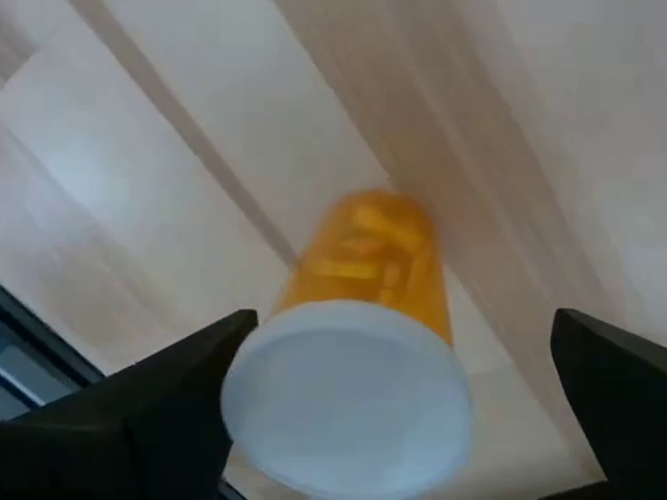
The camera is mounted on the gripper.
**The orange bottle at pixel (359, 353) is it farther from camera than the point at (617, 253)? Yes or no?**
no

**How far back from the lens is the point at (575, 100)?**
10.7 centimeters

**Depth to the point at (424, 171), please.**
12.3 centimeters

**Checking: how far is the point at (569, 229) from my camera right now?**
12.3 centimeters

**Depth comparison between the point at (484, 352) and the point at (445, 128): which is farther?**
the point at (484, 352)

